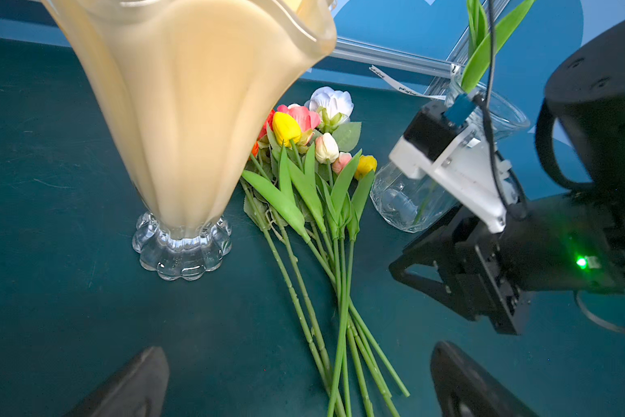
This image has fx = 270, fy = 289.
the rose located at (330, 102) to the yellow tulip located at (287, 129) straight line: 3.1 inches.
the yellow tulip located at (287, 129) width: 1.5 inches.
